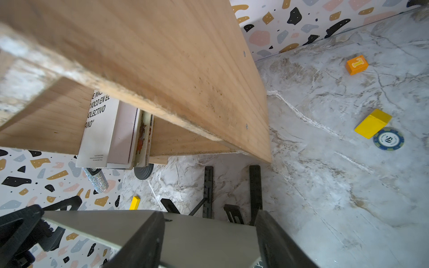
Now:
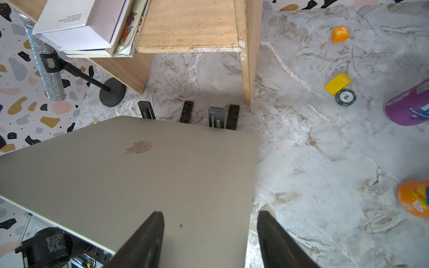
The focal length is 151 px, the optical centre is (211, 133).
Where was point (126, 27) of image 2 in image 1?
[140, 139]
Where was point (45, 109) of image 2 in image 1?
[97, 192]
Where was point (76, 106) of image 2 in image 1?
[119, 180]
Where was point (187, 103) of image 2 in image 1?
[207, 168]
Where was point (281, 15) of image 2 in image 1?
[282, 59]
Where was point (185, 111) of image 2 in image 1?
[207, 177]
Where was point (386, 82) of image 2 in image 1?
out of view
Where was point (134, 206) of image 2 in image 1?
out of view
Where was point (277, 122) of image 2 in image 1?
[307, 181]
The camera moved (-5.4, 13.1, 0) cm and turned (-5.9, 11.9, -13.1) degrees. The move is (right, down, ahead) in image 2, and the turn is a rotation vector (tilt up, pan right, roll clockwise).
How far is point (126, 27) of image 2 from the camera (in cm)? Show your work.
In image 1: (140, 139)
Lens distortion: small, but non-square pixels can throw off triangulation
Depth ≈ 29.3 cm
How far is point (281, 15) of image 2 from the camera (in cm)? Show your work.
In image 1: (282, 59)
Lens distortion: small, but non-square pixels can throw off triangulation
Depth ≈ 46.7 cm
